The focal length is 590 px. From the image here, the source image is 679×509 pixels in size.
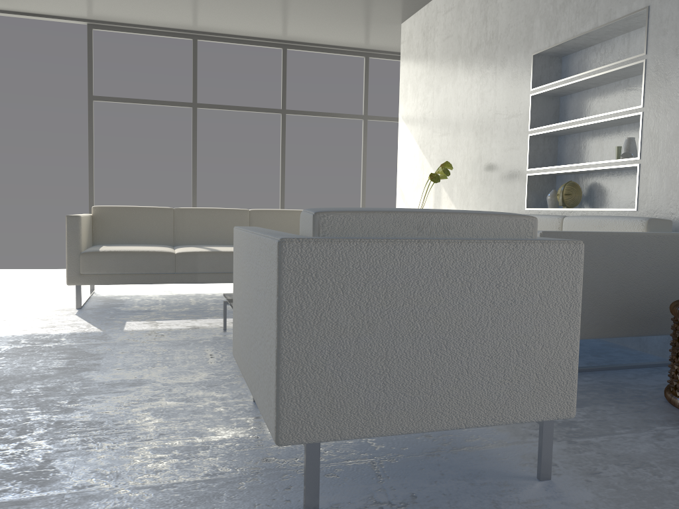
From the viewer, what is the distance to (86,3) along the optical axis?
539 cm

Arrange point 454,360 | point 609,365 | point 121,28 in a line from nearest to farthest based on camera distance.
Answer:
point 454,360 < point 609,365 < point 121,28

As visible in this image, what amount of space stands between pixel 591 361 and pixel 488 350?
1548 millimetres

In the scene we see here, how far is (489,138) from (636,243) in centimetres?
195

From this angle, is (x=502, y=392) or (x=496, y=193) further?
(x=496, y=193)

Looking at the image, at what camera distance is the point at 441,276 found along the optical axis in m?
1.30

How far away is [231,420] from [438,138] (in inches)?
146

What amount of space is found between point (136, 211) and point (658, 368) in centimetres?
346

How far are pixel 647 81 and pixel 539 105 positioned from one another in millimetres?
945

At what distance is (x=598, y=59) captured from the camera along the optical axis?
3462mm

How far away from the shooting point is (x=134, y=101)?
6.07 metres

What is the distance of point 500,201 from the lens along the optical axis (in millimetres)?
4072

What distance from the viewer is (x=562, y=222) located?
309 cm

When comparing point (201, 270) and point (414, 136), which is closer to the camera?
point (201, 270)

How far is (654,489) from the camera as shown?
4.64 ft

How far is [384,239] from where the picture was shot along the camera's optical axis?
49.8 inches

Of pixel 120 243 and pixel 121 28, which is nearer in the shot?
pixel 120 243

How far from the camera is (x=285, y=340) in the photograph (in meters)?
1.21

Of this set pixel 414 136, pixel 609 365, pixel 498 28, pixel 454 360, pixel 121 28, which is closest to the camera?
pixel 454 360

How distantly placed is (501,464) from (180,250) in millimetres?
2873

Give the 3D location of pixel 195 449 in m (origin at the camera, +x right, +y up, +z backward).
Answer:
(-0.39, -0.53, -1.59)

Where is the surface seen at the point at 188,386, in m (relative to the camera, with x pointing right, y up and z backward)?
(-0.55, -0.48, -2.15)

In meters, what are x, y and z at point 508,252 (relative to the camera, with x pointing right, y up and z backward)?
(0.39, 0.01, -1.35)
